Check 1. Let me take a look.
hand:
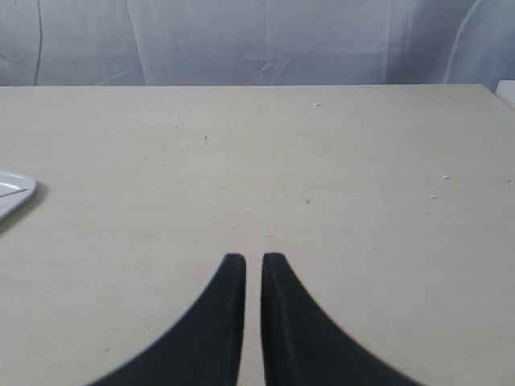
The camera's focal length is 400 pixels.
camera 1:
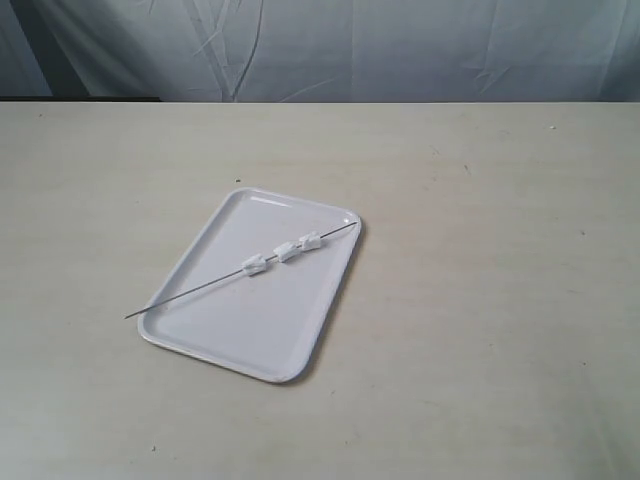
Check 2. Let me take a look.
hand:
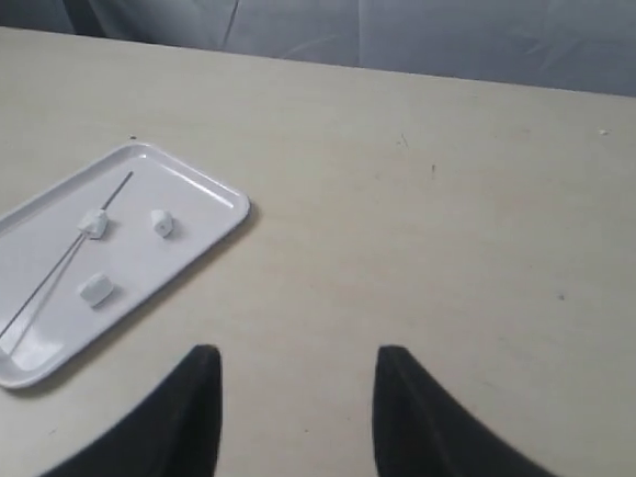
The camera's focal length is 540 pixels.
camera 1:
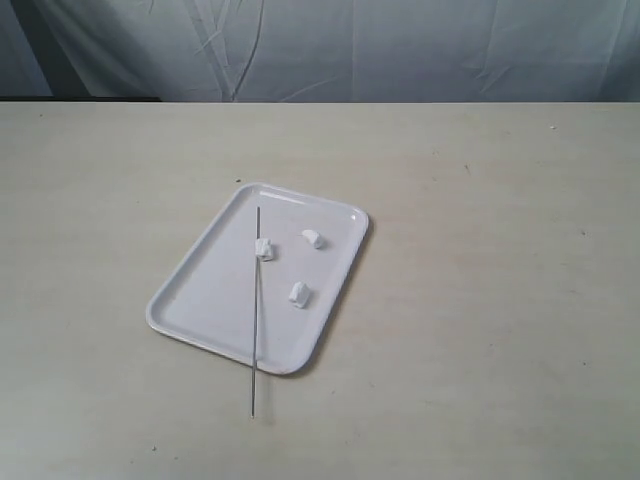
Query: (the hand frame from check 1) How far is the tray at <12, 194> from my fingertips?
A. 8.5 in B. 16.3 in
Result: B
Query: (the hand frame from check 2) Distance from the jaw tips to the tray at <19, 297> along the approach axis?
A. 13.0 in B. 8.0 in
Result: A
